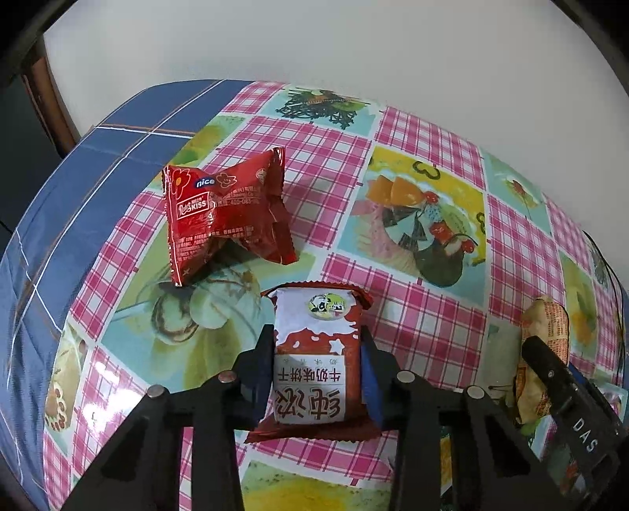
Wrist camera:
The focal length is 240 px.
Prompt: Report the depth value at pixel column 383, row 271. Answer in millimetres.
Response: ~144 mm

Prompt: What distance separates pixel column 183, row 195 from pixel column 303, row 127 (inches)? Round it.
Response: ~5 in

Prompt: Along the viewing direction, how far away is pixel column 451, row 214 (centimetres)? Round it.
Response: ~16 cm

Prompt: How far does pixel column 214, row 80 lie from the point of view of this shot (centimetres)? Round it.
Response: ~26 cm

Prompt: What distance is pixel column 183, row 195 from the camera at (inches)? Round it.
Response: ~4 in

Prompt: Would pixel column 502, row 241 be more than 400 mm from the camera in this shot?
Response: nope

